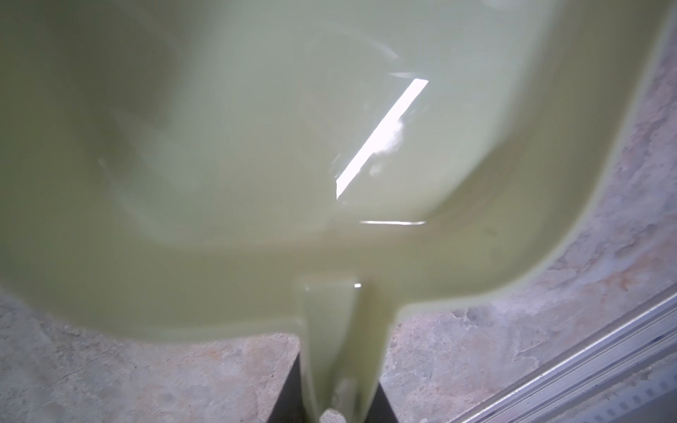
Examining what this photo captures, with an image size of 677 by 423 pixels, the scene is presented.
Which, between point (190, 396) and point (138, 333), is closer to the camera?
point (138, 333)

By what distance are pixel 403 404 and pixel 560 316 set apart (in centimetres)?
12.2

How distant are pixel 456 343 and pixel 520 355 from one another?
5.9 centimetres

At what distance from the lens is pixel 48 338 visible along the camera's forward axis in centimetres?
11.2

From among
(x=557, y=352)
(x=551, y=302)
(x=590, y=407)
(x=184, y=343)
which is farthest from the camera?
(x=590, y=407)

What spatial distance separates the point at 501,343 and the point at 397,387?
76 millimetres

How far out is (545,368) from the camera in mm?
179

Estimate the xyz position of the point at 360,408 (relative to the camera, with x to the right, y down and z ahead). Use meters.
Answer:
(0.009, 0.047, 0.065)

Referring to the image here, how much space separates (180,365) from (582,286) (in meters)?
0.24

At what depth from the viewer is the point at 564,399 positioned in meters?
0.20

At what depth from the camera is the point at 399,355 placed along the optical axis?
0.15 m

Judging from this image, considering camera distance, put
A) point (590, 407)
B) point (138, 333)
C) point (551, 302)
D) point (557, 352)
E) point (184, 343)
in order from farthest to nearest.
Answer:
point (590, 407), point (557, 352), point (551, 302), point (184, 343), point (138, 333)

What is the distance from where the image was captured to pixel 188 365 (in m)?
0.13

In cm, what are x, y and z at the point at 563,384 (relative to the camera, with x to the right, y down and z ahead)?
(19.2, 12.0, 19.0)

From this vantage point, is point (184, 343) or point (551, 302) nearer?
point (184, 343)

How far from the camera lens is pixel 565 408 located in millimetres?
207

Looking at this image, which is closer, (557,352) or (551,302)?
(551,302)

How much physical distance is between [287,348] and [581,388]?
250 mm

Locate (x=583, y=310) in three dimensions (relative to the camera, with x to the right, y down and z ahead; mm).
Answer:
(171, 53, 157)

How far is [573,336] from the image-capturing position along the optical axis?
0.17 meters

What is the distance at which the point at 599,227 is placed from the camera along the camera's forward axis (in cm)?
12.7

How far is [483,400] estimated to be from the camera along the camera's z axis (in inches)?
7.46

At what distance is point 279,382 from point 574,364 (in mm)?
223
